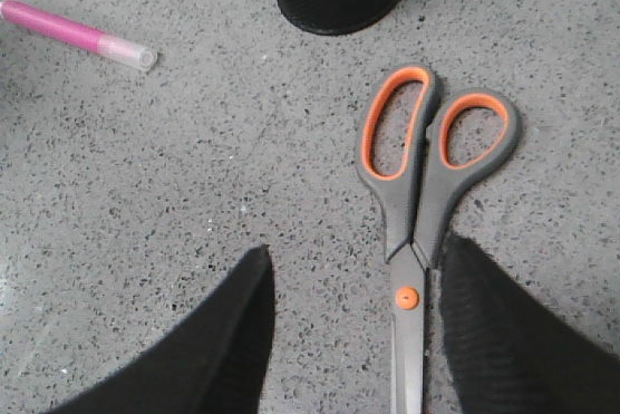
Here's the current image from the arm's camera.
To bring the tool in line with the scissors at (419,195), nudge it right.
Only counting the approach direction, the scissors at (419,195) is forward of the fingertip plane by 13.4cm.
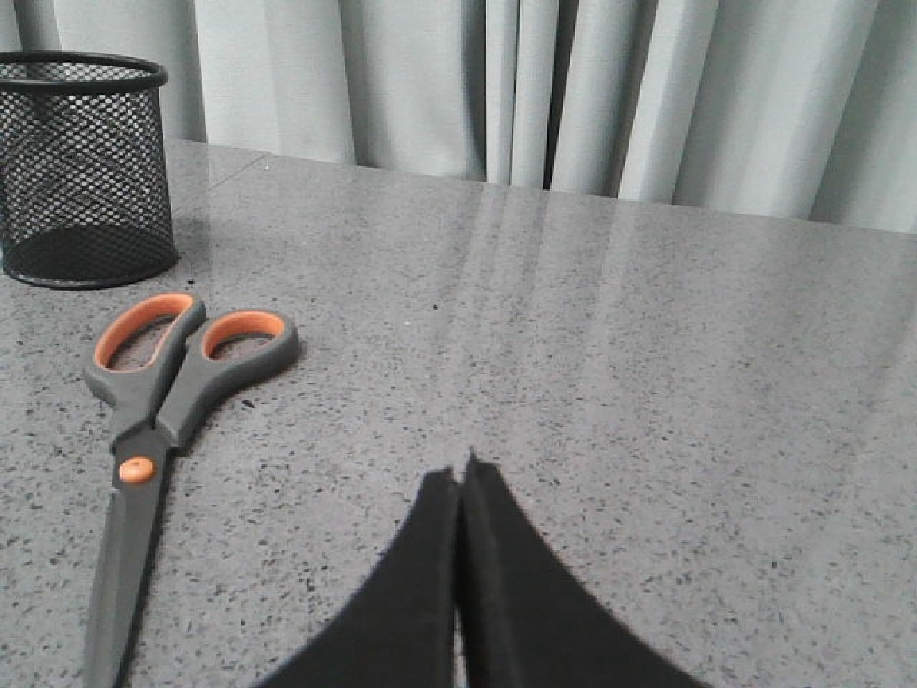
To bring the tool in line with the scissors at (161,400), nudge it left.
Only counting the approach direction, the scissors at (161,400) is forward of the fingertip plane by 13.2cm.
